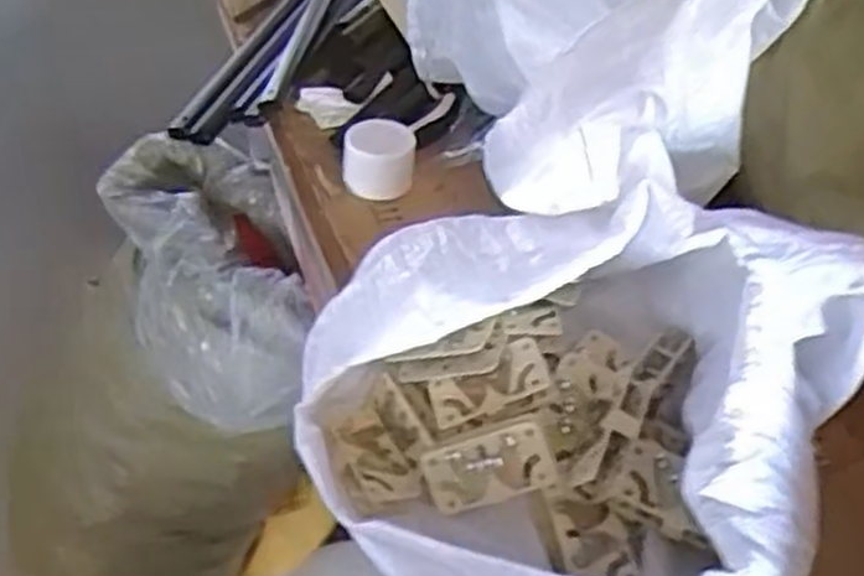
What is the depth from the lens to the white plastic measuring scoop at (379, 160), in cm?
88.8
